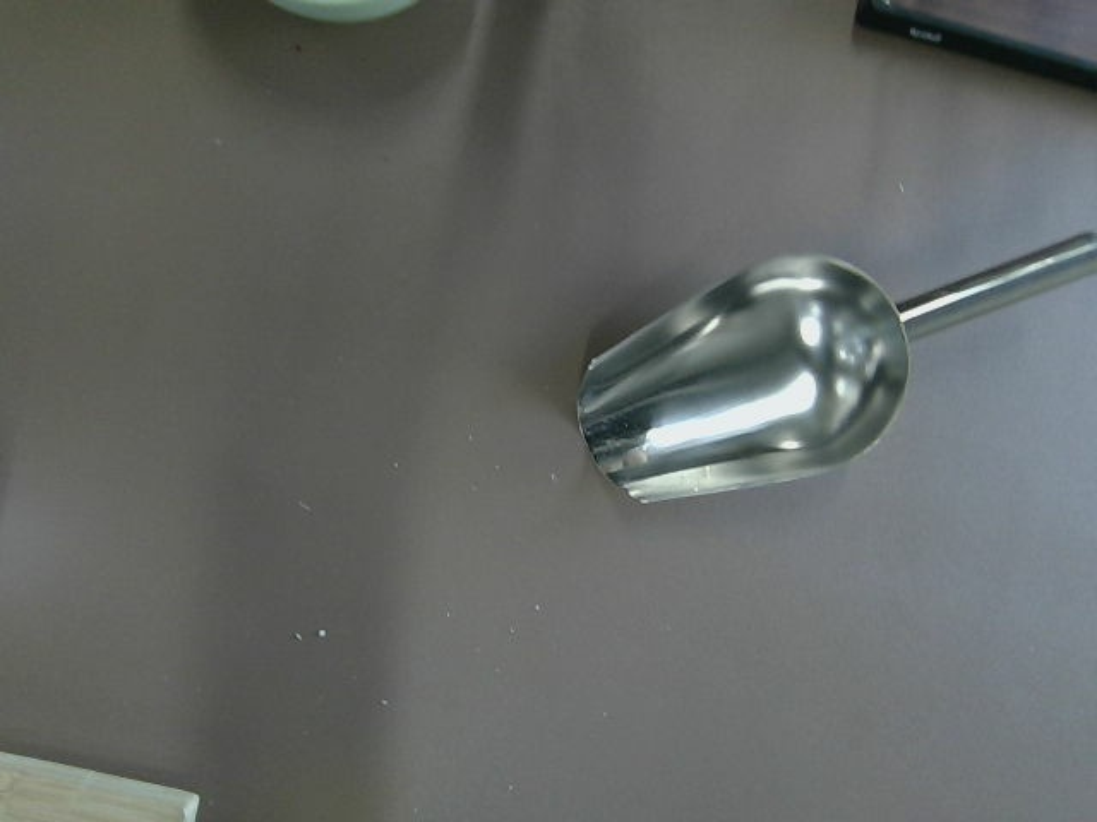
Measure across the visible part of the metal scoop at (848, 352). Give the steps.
Actual span ≈ 8.5 cm
Edges: (800, 256), (885, 426)
Span in pixels = √((885 − 800)² + (426 − 256)²) = 190 px
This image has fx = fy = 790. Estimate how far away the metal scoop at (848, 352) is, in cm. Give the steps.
Depth = focal length × actual span / span in pixels = 790 × 8.5 / 190 = 35.3 cm
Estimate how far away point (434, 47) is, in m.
0.38
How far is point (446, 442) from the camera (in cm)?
38.0
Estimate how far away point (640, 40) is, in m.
0.39
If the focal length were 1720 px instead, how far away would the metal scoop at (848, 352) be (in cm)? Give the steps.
Depth = focal length × actual span / span in pixels = 1720 × 8.5 / 190 = 76.9 cm
